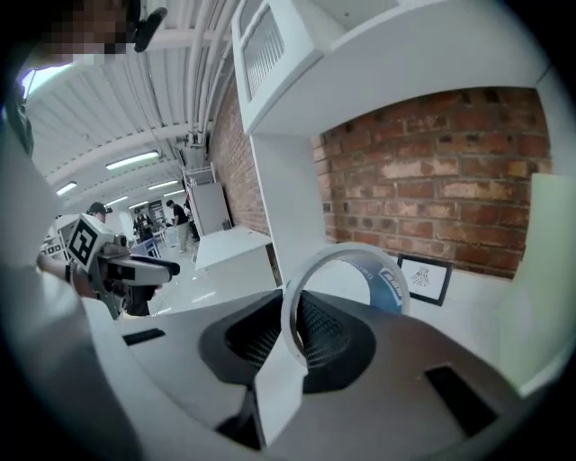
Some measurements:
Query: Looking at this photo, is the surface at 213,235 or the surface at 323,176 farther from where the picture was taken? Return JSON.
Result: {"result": "surface at 213,235"}
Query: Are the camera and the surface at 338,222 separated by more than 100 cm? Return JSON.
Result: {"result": false}
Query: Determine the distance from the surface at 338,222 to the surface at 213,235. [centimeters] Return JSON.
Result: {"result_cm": 166.8}
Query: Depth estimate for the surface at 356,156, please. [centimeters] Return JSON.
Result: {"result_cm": 42.5}
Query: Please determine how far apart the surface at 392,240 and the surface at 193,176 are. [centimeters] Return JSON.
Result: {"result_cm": 305.4}
